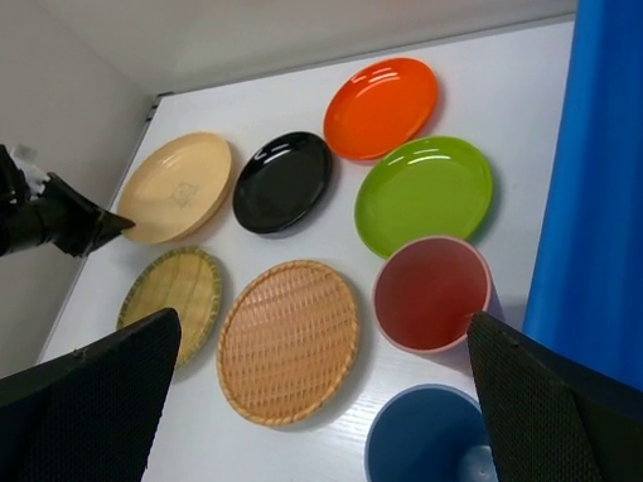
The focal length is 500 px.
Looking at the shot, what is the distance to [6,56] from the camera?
0.781 metres

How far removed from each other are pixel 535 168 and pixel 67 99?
764 millimetres

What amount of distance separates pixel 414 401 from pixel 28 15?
851 mm

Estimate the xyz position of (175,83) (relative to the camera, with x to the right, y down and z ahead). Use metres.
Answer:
(-0.262, -0.283, 0.911)

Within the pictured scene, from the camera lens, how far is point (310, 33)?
697 mm

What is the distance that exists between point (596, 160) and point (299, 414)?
0.332 meters

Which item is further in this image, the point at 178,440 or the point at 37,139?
the point at 37,139

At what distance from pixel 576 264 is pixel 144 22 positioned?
737mm

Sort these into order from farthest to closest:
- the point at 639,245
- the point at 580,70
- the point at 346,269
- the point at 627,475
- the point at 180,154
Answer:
the point at 180,154 > the point at 346,269 > the point at 639,245 > the point at 580,70 > the point at 627,475

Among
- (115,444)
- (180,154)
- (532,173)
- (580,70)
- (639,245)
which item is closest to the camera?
(115,444)

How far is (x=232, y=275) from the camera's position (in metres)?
0.626

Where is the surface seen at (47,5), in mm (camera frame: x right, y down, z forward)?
(-437, -374, 811)

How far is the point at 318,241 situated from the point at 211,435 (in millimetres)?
245

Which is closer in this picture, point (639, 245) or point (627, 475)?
point (627, 475)

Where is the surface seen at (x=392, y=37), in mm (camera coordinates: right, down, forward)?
(95, -270, 659)

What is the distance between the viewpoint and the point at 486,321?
0.132 m

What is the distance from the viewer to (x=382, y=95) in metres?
0.624

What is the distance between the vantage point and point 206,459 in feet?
1.720

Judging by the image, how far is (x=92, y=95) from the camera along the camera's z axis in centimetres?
89.3

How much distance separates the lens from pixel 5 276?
0.785m

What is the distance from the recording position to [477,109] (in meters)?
0.545

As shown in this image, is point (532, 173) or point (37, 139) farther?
point (37, 139)

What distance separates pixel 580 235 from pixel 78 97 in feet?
2.788
